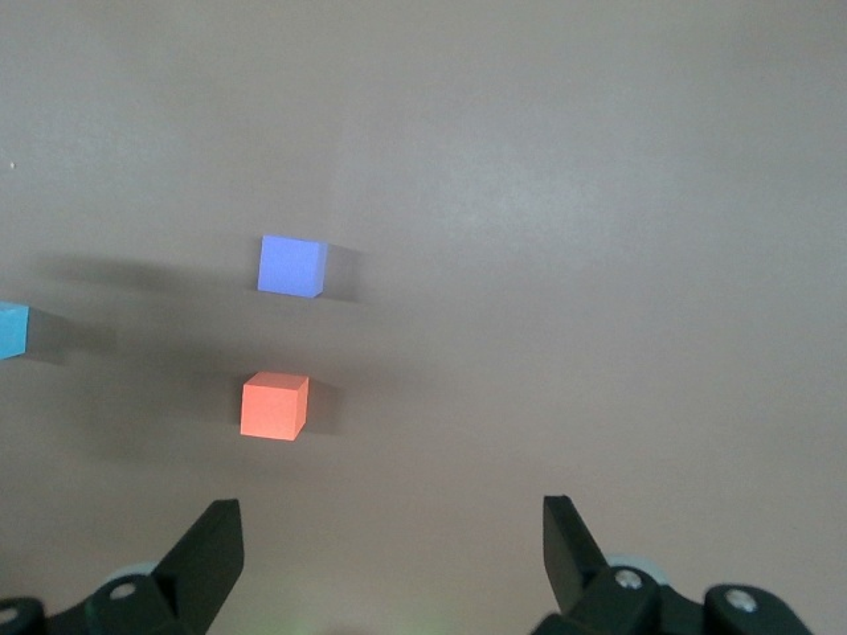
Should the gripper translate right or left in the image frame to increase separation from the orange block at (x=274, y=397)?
Right.
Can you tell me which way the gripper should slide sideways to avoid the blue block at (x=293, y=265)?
Right.
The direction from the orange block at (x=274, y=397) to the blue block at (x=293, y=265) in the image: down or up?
Up.
